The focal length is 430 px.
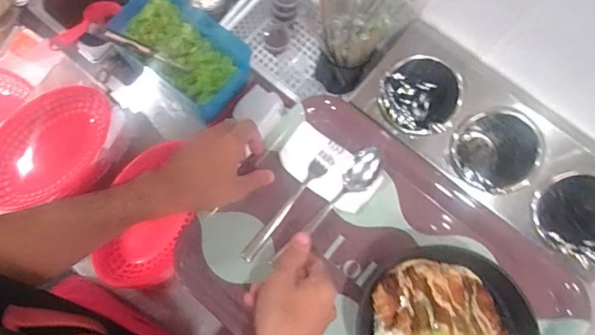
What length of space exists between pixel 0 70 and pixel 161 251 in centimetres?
42.7

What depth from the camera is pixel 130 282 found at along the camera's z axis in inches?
23.38

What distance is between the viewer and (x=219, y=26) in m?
0.704

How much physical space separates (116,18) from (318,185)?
43.3cm

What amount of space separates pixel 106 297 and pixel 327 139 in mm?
417

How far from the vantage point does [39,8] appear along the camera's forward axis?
2.323 ft

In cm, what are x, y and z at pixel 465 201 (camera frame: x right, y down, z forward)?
(21.8, 4.5, 59.1)

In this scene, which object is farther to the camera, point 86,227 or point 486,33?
point 486,33

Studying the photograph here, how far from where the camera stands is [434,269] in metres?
0.489

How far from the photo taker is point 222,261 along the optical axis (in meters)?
0.527

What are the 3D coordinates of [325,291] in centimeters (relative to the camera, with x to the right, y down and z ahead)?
(2.7, 12.1, 42.5)

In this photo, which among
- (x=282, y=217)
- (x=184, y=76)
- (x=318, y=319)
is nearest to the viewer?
(x=318, y=319)

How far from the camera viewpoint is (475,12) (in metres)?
0.581

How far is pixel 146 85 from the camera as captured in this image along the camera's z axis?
75.8cm

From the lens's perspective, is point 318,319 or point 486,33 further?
point 486,33

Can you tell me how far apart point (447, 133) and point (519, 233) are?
6.02 inches

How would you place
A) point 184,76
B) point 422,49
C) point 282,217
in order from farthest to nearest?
point 184,76
point 422,49
point 282,217

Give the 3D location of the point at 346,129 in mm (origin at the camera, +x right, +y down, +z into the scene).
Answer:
(62, -48, 573)

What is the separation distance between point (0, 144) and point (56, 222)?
0.296 m

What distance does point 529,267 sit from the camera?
0.557 m

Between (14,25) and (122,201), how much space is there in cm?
49.8

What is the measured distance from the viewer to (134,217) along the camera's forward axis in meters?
0.437

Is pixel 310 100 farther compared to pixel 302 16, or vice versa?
pixel 302 16
